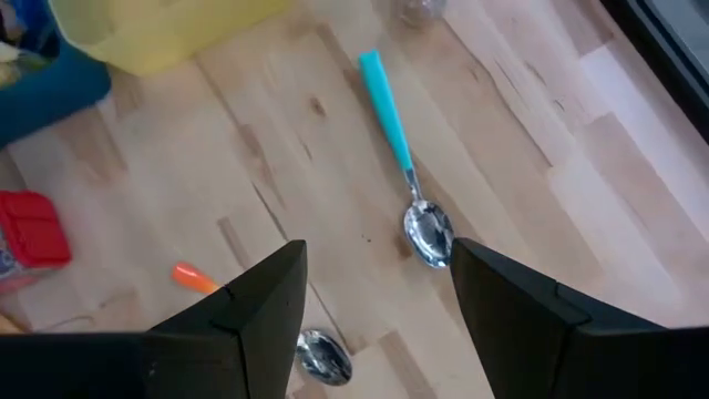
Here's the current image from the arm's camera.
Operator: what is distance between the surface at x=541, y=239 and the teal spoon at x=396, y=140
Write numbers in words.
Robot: Fifteen centimetres.
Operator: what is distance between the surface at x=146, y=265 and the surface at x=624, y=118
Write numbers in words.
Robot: Forty-four centimetres.
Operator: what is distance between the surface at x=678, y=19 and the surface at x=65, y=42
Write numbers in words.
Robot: Fifty centimetres.
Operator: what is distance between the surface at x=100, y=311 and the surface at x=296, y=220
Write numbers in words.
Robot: Eighteen centimetres.
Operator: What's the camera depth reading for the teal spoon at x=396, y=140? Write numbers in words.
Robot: Thirty-one centimetres.
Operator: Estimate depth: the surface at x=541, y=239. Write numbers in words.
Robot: Thirty centimetres.
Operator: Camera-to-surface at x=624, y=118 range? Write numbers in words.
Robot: Thirty-two centimetres.
